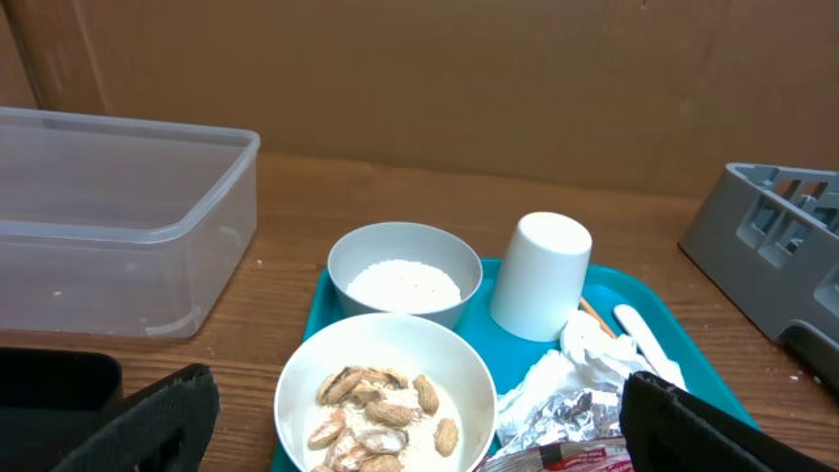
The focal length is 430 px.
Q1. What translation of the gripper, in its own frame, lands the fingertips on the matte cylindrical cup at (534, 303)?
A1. The TCP reaches the matte cylindrical cup at (534, 303) after a tool-frame translation of 8.6 centimetres right, 11.6 centimetres down and 19.9 centimetres forward.

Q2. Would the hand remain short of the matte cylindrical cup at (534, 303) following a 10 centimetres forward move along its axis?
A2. Yep.

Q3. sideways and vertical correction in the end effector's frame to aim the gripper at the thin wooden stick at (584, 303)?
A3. To line the gripper up with the thin wooden stick at (584, 303) in its own frame, it should move 13.8 centimetres right and 13.7 centimetres down.

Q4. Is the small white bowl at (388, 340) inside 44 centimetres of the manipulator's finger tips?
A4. Yep.

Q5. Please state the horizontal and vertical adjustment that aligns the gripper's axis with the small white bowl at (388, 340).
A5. To line the gripper up with the small white bowl at (388, 340) in its own frame, it should move 2.1 centimetres left and 11.3 centimetres down.

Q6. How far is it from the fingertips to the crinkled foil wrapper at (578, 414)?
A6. The gap from the gripper tips to the crinkled foil wrapper at (578, 414) is around 19.5 centimetres.

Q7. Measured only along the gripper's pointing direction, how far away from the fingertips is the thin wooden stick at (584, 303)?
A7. Measured along the approach axis, the fingertips are short of the thin wooden stick at (584, 303) by 22.9 centimetres.

